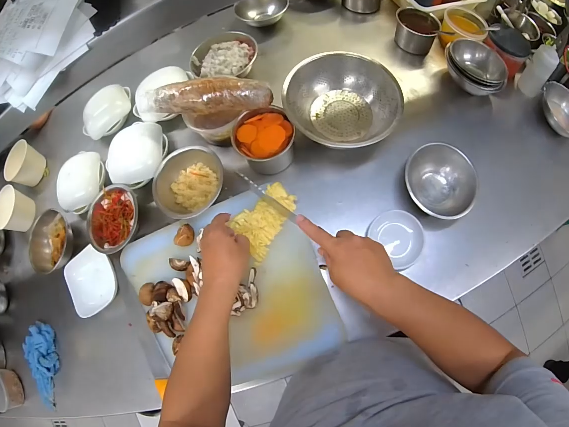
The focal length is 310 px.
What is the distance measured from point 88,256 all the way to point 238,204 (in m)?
0.377

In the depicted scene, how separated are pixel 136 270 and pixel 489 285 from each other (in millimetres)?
1564

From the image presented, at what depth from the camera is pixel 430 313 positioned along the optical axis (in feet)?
1.131

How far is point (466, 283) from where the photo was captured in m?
0.531

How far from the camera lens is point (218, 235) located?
0.471 metres

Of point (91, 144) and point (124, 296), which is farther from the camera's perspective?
point (91, 144)

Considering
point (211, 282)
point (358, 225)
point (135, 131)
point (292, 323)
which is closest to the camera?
point (211, 282)

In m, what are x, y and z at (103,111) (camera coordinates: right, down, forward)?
(-0.478, -0.270, 0.677)

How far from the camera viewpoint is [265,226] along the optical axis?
566 mm

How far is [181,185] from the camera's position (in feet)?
2.095

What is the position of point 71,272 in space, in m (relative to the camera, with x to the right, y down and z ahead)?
(-0.505, 0.142, 0.592)

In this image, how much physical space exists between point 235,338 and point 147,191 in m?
0.395

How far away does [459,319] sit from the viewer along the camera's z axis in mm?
331

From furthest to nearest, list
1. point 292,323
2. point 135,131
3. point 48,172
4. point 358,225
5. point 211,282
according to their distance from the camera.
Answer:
point 48,172 > point 135,131 > point 358,225 > point 292,323 > point 211,282

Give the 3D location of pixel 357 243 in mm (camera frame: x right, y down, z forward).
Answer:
(101, 41, 420)

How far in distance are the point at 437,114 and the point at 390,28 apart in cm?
33.8

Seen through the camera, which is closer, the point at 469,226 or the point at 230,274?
the point at 230,274

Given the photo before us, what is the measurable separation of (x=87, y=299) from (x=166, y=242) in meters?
0.243

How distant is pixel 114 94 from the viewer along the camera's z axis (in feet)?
2.311

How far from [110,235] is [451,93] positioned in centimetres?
90.5

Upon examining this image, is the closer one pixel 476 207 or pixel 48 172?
pixel 476 207

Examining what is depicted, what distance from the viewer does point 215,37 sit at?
0.698 metres

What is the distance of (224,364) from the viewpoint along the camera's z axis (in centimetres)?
40.2
